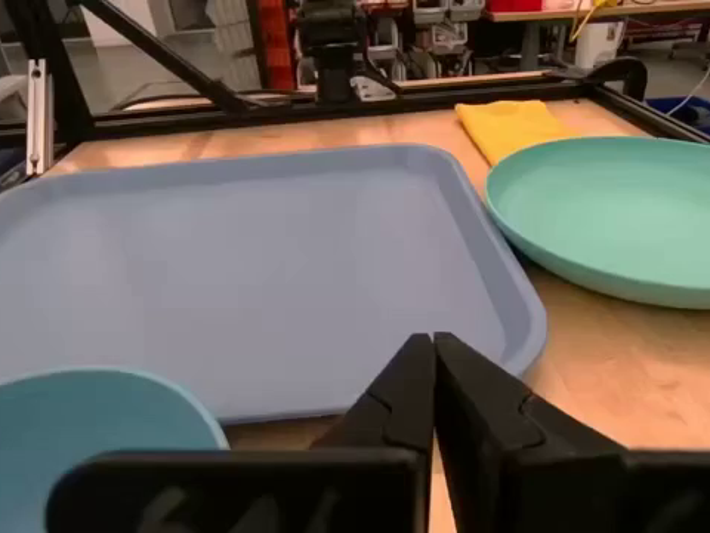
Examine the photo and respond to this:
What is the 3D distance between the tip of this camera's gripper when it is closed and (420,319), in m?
0.201

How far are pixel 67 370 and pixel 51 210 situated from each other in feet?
1.229

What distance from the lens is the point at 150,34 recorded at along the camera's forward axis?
24.45 inches

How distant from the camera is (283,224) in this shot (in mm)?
435

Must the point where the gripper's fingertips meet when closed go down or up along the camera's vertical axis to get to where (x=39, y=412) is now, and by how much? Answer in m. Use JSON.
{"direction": "down", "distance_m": 0.037}

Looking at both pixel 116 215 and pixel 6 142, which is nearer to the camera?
pixel 116 215

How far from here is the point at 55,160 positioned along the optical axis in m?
0.631

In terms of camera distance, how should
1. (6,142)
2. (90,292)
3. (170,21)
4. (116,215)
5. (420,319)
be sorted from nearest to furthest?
(420,319)
(90,292)
(116,215)
(6,142)
(170,21)

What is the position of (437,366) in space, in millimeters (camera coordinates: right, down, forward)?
(15, 18, 86)

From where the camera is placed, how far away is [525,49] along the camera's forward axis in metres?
2.307

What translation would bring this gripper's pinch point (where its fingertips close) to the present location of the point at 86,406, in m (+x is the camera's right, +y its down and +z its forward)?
(-0.122, 0.036, 0.085)

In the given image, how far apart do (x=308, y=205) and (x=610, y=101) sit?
45.3 centimetres

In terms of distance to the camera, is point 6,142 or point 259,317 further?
point 6,142

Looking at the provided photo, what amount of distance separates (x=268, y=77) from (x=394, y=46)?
751 mm

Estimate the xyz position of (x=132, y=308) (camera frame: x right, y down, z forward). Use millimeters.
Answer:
(-157, 30, 346)

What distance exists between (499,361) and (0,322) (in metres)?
0.339

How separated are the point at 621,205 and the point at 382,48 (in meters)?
1.988

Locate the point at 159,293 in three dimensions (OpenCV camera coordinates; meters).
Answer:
(-0.143, 0.020, 0.360)

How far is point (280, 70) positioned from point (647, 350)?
255.5 cm

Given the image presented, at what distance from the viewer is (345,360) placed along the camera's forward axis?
0.283 metres

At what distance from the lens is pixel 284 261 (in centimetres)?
38.2

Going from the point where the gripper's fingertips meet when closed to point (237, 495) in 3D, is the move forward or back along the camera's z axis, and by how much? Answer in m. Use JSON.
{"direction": "back", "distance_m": 0.072}

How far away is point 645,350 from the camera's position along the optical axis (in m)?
0.264

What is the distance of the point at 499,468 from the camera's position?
0.060 meters

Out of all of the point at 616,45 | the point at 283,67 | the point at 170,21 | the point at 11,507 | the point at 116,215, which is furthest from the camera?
the point at 170,21

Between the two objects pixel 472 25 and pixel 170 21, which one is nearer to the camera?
pixel 472 25

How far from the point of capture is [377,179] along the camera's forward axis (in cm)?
49.8
